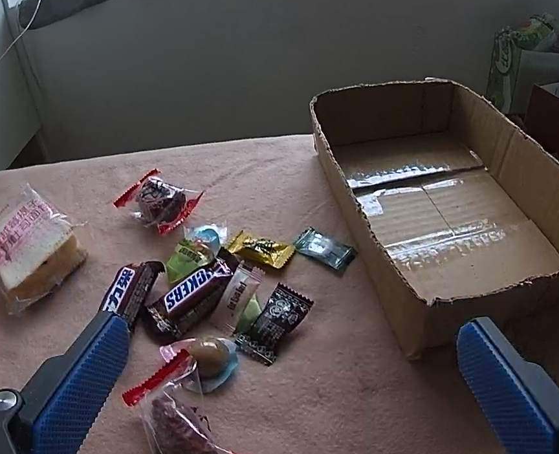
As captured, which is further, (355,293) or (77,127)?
(77,127)

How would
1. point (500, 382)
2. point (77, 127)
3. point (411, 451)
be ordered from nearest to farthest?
point (500, 382), point (411, 451), point (77, 127)

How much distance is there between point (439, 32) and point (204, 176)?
66.4 centimetres

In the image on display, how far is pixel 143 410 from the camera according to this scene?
19.3 centimetres

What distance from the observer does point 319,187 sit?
0.365 meters

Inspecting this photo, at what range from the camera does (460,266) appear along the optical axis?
27.1 centimetres

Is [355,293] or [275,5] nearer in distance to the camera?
[355,293]

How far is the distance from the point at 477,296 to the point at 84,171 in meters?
0.421

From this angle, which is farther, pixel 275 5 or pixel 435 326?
pixel 275 5

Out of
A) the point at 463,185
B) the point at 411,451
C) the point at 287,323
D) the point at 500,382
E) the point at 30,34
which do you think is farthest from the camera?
the point at 30,34

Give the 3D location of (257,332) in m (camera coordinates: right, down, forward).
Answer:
(-0.014, 0.067, 0.248)

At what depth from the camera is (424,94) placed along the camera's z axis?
0.384 metres

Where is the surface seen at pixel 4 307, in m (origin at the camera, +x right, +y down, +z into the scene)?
(-0.238, 0.073, 0.281)

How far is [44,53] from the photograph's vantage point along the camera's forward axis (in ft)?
2.401

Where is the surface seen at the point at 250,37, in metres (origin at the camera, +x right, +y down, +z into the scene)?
(-0.062, -0.386, 0.751)

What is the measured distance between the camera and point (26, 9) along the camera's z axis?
65.5 cm

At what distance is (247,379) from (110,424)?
0.093 meters

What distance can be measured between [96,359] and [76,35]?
86.3 centimetres

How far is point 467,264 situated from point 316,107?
204 millimetres

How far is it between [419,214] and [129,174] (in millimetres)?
299

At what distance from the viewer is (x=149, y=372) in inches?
9.32

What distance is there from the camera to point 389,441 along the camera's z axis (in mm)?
192

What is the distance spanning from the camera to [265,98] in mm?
845
